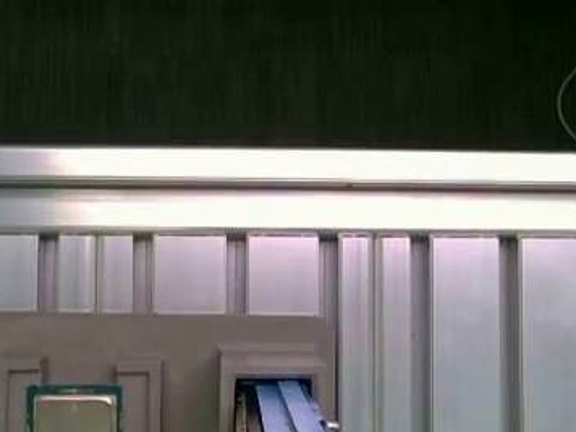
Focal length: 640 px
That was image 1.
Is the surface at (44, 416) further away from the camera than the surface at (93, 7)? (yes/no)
no
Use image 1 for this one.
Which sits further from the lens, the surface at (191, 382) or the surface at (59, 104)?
Looks like the surface at (59, 104).
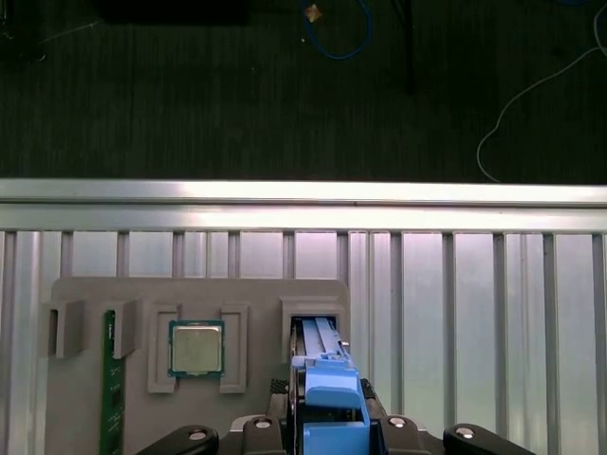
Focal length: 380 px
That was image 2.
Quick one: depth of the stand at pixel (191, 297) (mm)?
Somewhere near 256 mm.
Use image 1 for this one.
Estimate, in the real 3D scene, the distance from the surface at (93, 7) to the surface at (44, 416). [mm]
About 963 mm apart.
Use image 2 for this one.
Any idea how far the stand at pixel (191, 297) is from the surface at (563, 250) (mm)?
Somewhere around 277 mm.
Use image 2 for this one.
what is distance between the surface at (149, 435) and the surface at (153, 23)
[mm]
It comes to 1172 mm.
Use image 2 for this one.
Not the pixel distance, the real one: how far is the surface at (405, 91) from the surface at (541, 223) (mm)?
Somewhere around 941 mm.
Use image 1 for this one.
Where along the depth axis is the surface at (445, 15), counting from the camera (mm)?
The surface at (445, 15) sits about 1136 mm away.
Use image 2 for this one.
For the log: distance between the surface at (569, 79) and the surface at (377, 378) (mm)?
1315 mm or so.
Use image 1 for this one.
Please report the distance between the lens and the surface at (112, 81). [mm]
1064 mm from the camera.
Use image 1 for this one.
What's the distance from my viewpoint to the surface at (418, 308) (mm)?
It's about 281 mm away.
